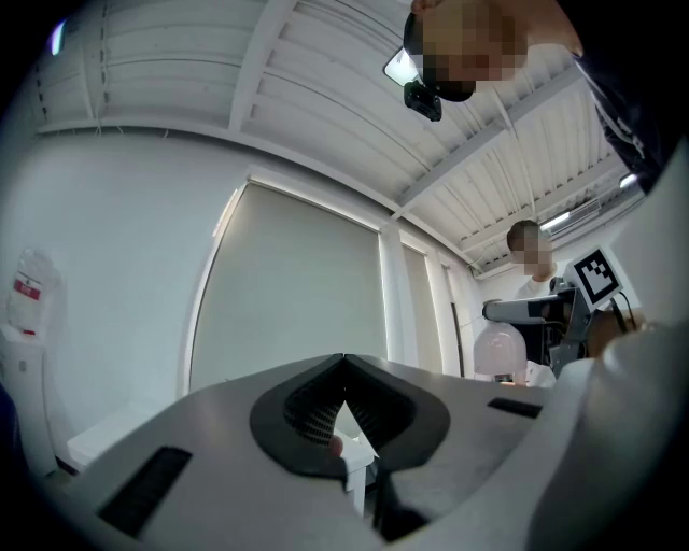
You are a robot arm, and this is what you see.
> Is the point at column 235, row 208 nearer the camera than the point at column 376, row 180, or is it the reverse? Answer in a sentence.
I'd say the point at column 235, row 208.
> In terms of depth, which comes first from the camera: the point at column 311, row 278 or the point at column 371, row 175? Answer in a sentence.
It looks like the point at column 311, row 278 is nearer.
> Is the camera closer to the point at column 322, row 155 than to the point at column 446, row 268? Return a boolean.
true
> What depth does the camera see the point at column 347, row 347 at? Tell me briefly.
Around 1.22 m.
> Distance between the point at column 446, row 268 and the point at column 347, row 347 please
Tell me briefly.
About 2.39 m apart.
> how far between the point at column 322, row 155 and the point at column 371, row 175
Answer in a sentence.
My estimate is 0.56 m.
